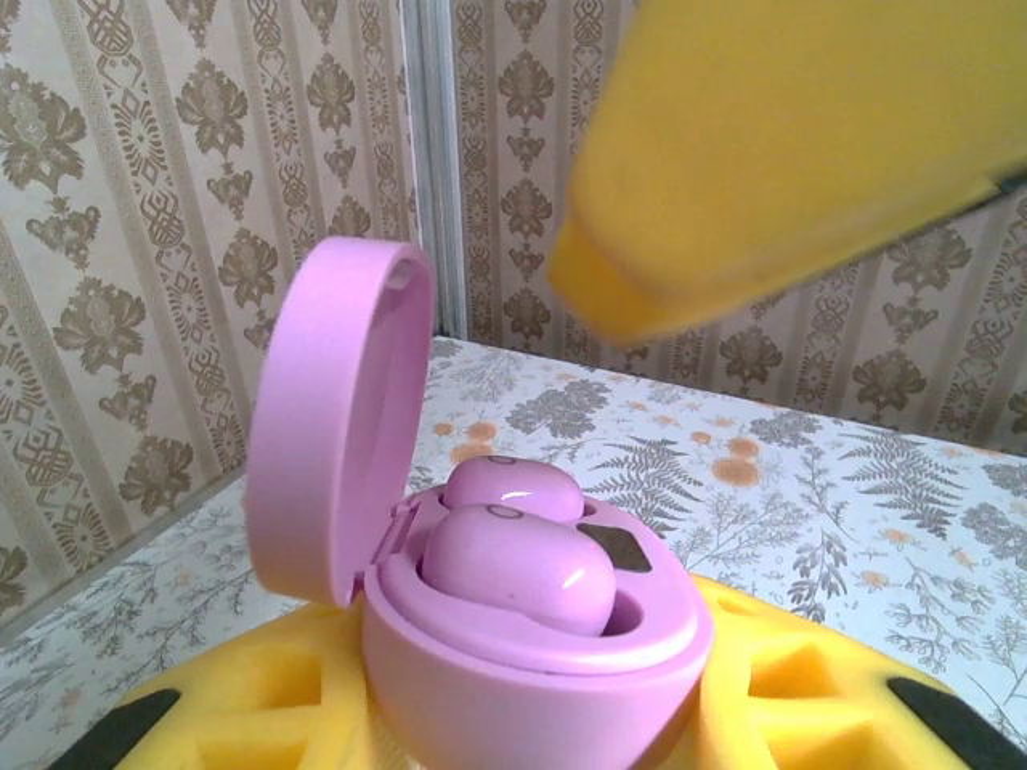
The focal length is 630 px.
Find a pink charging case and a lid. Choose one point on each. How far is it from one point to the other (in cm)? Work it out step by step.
Pink charging case: at (478, 685), depth ≈ 5.4 cm
Lid: at (337, 416), depth ≈ 5.0 cm
Gap across the image ≈ 2.6 cm
Depth gap = 5.4 - 5.0 = 0.4 cm
Straight-line distance = sqrt(gap across the image^2 + depth gap^2) = sqrt(2.6^2 + 0.4^2) = 2.6 cm
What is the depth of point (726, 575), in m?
0.450
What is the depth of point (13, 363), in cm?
41.3
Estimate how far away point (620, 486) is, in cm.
54.0
